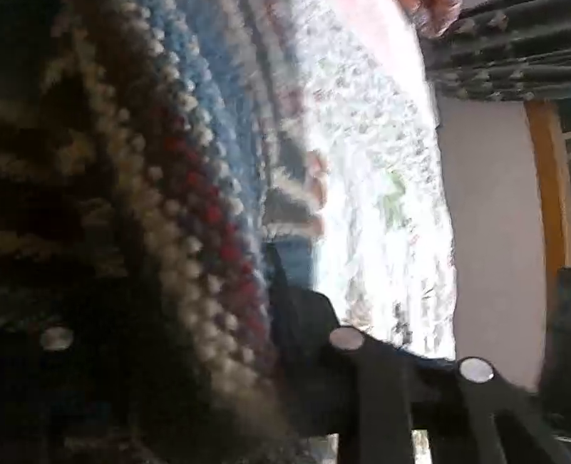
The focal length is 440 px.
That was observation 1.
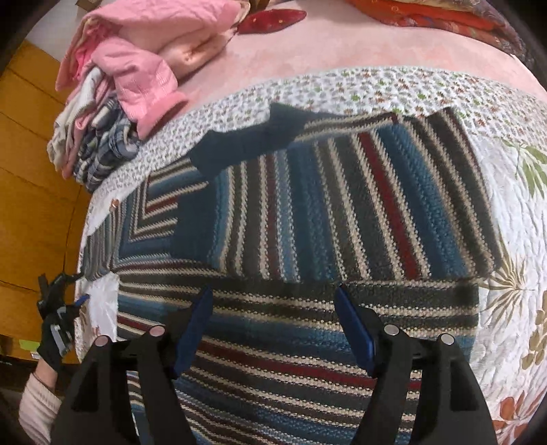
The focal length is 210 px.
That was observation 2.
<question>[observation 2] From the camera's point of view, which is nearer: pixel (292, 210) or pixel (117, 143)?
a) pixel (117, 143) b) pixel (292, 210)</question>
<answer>b</answer>
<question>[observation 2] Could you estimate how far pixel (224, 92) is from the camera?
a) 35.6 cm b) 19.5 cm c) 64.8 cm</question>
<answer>a</answer>
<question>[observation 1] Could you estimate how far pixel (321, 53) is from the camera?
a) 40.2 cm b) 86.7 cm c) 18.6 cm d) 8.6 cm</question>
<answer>a</answer>
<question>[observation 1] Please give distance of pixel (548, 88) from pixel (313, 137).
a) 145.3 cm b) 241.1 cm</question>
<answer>b</answer>
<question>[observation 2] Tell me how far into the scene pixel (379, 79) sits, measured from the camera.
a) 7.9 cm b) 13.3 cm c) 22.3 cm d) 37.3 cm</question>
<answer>c</answer>
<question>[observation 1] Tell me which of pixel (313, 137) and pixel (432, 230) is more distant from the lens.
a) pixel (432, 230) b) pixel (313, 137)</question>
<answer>a</answer>
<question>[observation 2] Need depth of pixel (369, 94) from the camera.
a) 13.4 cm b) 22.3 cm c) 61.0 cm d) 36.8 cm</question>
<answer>b</answer>
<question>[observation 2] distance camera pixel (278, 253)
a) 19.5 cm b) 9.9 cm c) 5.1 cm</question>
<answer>a</answer>
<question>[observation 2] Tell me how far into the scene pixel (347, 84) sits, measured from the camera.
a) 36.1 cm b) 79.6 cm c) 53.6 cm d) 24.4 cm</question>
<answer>d</answer>
